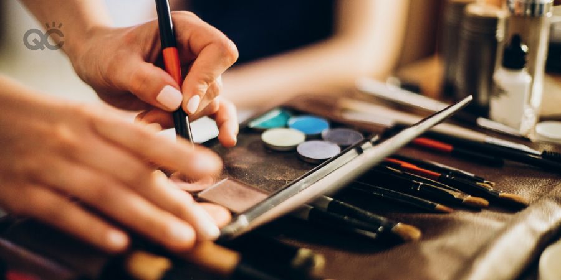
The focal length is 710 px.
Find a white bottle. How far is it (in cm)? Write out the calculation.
Position in the image: (512, 89)
Endpoints: (512, 126), (515, 34)
Size in pixels = √((515 - 512)² + (126 - 34)²) = 92 px
Real size ≈ 7.8 cm
Distance = focal length · real size / size in pixels = 710 · 7.8 / 92 = 60.2 cm
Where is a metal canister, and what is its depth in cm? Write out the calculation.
Position in the image: (479, 53)
Endpoints: (472, 111), (485, 4)
Size in pixels = √((485 - 472)² + (111 - 4)²) = 108 px
Real size ≈ 10.0 cm
Distance = focal length · real size / size in pixels = 710 · 10.0 / 108 = 65.7 cm
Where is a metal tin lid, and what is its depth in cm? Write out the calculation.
Position in the image: (484, 18)
Endpoints: (464, 17), (504, 20)
Size in pixels = √((504 - 464)² + (20 - 17)²) = 40 px
Real size ≈ 3.7 cm
Distance = focal length · real size / size in pixels = 710 · 3.7 / 40 = 65.7 cm
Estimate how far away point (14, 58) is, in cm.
78.9
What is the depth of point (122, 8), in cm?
88.5
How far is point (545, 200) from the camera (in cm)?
48.9
